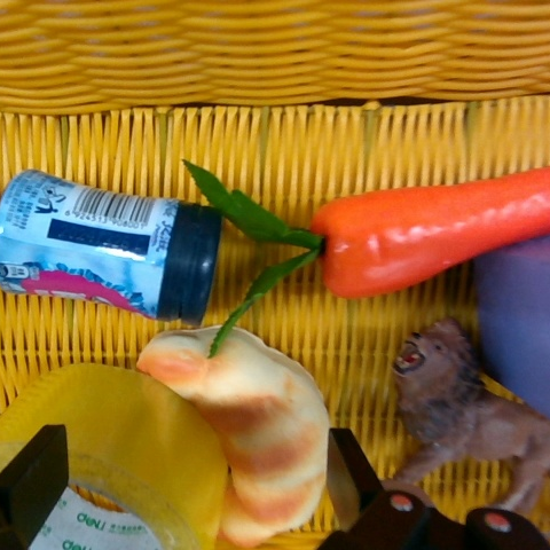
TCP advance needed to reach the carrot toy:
1.0 cm
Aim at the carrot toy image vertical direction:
up
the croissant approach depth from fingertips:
1.9 cm
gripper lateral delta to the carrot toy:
6.7 cm to the right
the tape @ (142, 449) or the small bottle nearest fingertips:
the tape
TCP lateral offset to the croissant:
2.4 cm to the right
